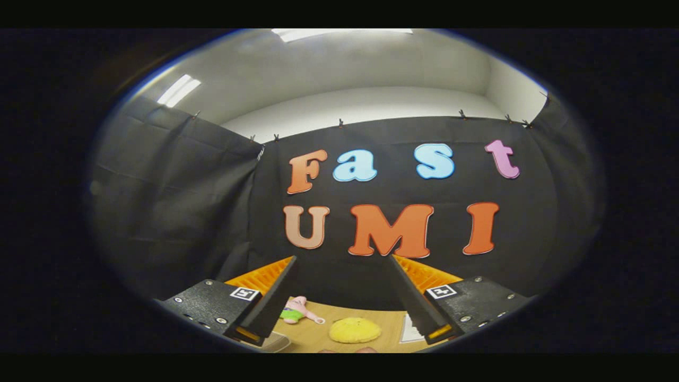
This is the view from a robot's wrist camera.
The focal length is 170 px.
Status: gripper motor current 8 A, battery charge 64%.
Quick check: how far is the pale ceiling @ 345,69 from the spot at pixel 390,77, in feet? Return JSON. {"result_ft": 1.5}
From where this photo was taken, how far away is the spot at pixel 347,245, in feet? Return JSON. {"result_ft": 2.3}
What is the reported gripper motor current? The reported gripper motor current is 8 A.
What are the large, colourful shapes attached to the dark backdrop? They are letters of the alphabet.
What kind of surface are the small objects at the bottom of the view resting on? A light wooden-looking tabletop.
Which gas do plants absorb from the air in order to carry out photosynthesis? Plants absorb carbon dioxide for photosynthesis.
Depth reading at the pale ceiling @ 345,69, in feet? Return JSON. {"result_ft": 3.9}
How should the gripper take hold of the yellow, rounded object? It should close its jaws gently around the sides of the object and avoid squeezing harder than necessary.
